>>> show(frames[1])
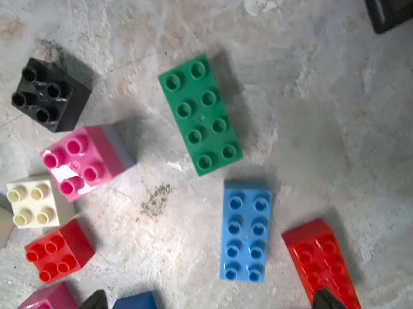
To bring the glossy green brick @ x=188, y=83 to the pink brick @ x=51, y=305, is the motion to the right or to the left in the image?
left
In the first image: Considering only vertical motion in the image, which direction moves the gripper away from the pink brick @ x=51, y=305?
up
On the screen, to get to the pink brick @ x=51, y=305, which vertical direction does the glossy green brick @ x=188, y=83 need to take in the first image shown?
down
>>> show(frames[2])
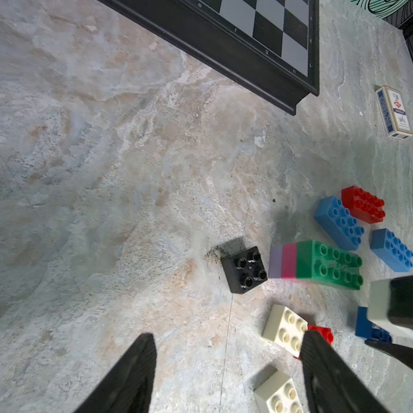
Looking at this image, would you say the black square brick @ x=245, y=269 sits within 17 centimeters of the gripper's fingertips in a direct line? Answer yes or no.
yes
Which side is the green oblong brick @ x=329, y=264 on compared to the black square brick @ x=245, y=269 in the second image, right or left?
right
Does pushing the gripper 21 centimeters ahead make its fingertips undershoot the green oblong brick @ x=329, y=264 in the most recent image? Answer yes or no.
no
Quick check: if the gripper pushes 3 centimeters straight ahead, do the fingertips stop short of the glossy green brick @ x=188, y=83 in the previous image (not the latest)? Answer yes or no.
yes
